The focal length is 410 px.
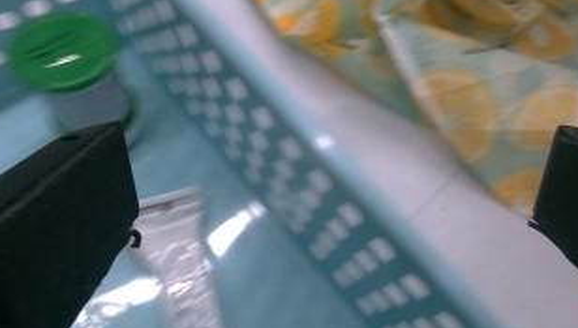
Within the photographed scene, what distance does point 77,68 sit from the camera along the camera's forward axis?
0.16 meters

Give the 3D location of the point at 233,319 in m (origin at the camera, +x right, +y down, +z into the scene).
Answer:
(-0.024, 0.068, 0.177)

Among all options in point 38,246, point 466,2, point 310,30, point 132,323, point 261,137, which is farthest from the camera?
point 466,2

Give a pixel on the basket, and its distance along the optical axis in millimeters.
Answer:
(267, 165), 163 millimeters

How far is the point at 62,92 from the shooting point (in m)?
0.16

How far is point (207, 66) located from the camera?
15.6 cm

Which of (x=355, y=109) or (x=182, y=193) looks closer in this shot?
(x=182, y=193)

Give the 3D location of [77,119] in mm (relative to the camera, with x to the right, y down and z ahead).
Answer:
(-88, -19, 175)

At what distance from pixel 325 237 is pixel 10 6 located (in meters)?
0.17

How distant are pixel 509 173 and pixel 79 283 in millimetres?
208

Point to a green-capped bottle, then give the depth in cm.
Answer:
[64,53], 16.1 cm

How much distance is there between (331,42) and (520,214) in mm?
139

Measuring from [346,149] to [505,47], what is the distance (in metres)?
0.14

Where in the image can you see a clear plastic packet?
(182, 278)

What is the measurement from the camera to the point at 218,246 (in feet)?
0.62

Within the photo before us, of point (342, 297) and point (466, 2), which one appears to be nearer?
point (342, 297)

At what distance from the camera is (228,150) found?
0.19m

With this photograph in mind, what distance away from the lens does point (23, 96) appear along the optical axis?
0.21 m

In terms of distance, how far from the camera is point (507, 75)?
0.20 meters

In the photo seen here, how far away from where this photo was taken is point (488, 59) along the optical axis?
0.20 metres
